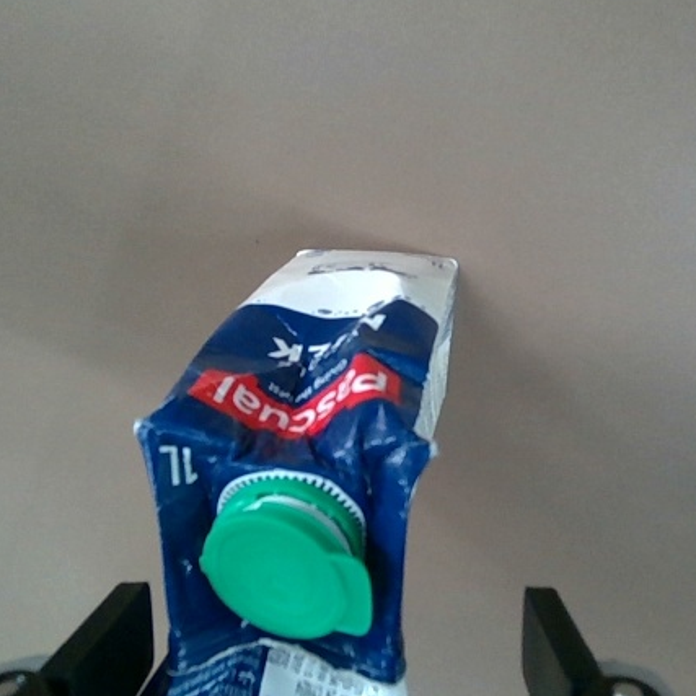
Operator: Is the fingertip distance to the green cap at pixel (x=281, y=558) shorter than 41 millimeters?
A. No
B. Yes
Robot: A. No
